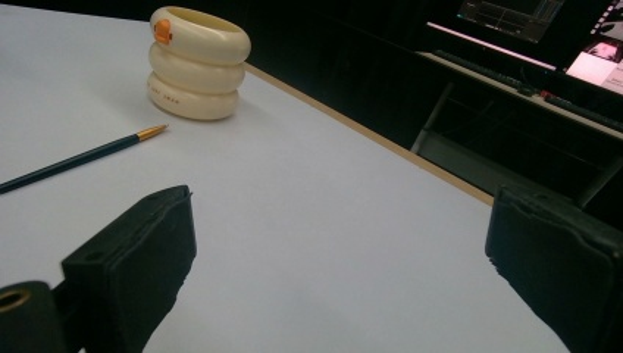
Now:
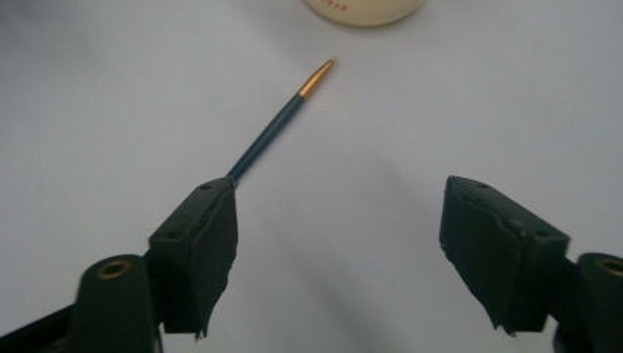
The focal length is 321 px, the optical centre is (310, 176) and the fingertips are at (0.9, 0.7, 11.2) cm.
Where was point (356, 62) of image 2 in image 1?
[183, 132]
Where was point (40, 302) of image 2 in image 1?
out of view
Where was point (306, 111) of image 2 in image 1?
[137, 147]
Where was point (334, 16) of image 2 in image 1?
[171, 108]
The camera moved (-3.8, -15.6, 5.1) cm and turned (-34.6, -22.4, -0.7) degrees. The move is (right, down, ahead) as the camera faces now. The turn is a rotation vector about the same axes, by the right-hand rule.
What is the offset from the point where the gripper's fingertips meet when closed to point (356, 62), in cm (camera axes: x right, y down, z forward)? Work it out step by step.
Same point in image 1: (183, 132)
Lens distortion: small
Corrected for the turn = (183, 132) rotated by (34.6, 22.4, 0.7) degrees = (303, -104)
Parallax in y = -104 − 62 = -166 px
Pixels from centre = -104 − 176 = -280 px
Depth = (focal length × move down − pixels from centre × move ahead) / parallax = (321 × (-15.6) − (-280) × 5.1) / (-166) = (-5007.6 − (-1428)) / (-166) = -3579.6 / (-166) = 21.6 cm
Right of the camera = (x − centre x) × depth / focal length = (356 − 310) × 21.6 / 321 = 3.1 cm
Down from the camera = (y − centre y) × depth / focal length = (62 − 176) × 21.6 / 321 = -7.7 cm
Offset = (right, down, depth) − fingertips = (3.1, -7.7, 21.6) − (0.9, 0.7, 11.2) = (2.2, -8.4, 10.4) cm
Between the fingers? no
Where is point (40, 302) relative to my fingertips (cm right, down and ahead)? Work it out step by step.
Same point in image 1: out of view, so can't triangulate
Depth ≈ 15.5 cm
Right of the camera ≈ -13.2 cm
Down from the camera ≈ 6.2 cm
Offset = (right, down, depth) − fingertips = (-13.2, 6.2, 15.5) − (0.9, 0.7, 11.2) = (-14.1, 5.5, 4.3) cm
Between the fingers? no
